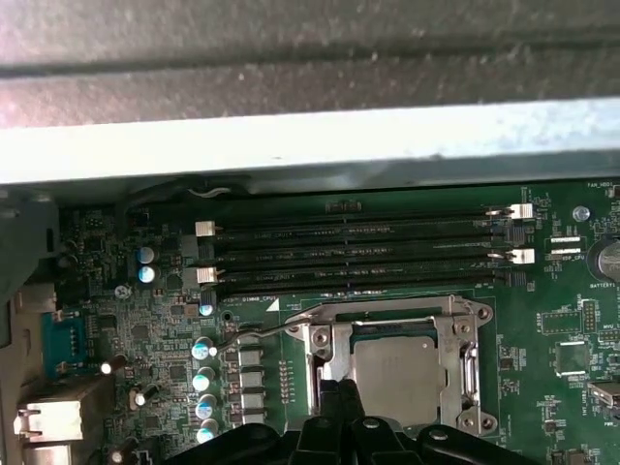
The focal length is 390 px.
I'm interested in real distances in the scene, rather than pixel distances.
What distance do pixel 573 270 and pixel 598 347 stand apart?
0.135ft

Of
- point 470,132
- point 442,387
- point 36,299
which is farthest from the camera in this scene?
point 442,387

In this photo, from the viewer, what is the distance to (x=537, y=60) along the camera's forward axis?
0.04 meters

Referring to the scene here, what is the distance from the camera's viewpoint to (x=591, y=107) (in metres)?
0.04

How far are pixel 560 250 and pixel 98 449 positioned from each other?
0.810ft

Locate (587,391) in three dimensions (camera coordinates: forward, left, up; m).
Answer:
(0.193, -0.141, -0.078)

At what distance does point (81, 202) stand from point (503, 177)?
0.19 metres

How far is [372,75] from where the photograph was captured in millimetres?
38

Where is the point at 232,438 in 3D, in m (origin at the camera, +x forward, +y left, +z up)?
(0.104, 0.021, -0.055)

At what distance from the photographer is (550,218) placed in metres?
0.19

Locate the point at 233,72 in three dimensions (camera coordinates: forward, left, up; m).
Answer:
(0.037, 0.007, 0.016)

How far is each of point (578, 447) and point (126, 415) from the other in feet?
0.75

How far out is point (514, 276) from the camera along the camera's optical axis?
0.597 feet

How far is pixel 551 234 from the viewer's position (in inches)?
7.49

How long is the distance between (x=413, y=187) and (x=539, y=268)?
78mm

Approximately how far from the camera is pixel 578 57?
0.04 m

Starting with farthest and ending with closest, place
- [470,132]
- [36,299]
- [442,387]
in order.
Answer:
[442,387] > [36,299] > [470,132]

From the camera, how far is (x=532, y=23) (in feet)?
0.12

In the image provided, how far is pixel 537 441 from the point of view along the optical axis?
0.631ft

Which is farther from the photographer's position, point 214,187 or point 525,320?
point 525,320

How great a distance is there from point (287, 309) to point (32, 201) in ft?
0.37

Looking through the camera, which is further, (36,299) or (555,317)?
(555,317)

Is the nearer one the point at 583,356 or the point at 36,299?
the point at 36,299
